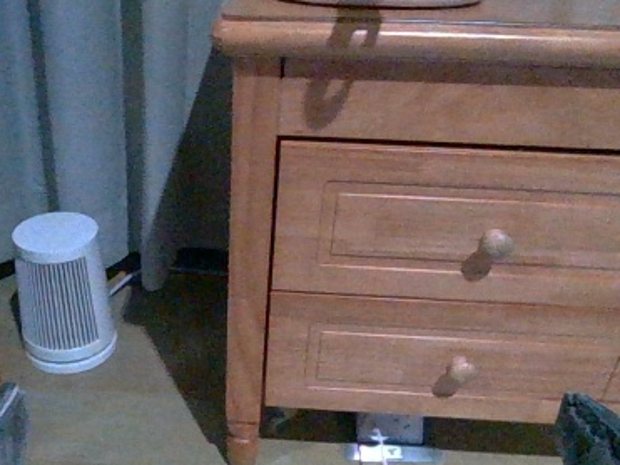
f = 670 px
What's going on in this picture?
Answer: A wooden piece of furniture with drawers stands on the floor next to a curtain and a white, rounded appliance with vertical slats.
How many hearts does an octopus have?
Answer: An octopus has three hearts.
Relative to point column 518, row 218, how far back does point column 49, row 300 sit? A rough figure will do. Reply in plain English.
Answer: It's 256 mm deeper.
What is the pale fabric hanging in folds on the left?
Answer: A curtain.
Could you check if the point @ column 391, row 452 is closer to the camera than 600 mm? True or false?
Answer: False
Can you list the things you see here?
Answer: I can see a wooden cabinet with drawers and round knobs, a white slatted appliance, a curtain, and the floor.
